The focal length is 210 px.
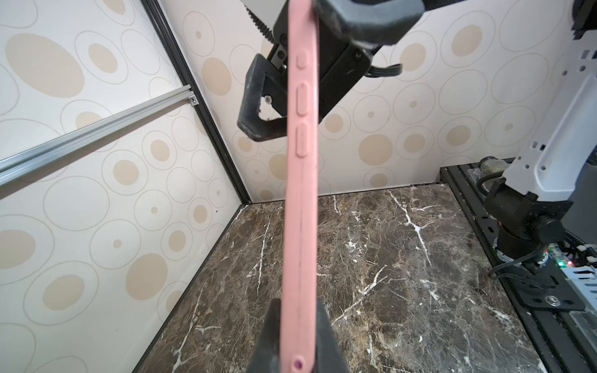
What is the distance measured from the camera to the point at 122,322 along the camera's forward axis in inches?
18.90

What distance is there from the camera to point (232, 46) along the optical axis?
63.0 centimetres

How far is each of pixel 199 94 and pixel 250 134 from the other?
716 millimetres

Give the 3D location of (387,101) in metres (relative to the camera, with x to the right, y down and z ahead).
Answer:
(0.251, -0.225, 0.612)

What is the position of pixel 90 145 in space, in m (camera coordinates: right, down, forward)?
(-0.448, -0.083, 0.455)

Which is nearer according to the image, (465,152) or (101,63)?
(101,63)

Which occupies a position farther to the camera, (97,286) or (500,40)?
(500,40)

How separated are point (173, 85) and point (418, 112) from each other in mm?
740

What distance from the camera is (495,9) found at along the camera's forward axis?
0.47 metres

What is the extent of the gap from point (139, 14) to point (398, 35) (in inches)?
30.58

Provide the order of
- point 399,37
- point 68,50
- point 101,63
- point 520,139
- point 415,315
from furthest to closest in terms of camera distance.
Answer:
point 520,139, point 101,63, point 68,50, point 415,315, point 399,37

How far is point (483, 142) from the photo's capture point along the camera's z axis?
61.3 cm

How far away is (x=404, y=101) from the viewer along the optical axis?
0.60 metres

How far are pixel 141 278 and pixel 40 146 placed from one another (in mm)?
332

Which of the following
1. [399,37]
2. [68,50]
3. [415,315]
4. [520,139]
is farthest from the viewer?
[520,139]

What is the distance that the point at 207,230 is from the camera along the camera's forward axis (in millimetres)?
737

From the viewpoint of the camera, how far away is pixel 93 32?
481 millimetres

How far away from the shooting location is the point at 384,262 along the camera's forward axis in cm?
48.2

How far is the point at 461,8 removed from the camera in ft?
1.58

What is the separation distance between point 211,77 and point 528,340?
0.90 meters

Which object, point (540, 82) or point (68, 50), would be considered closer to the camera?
point (68, 50)

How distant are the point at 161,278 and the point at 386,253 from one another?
1.920 ft

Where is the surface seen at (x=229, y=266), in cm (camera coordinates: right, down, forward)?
(-20.1, 21.7, 61.8)
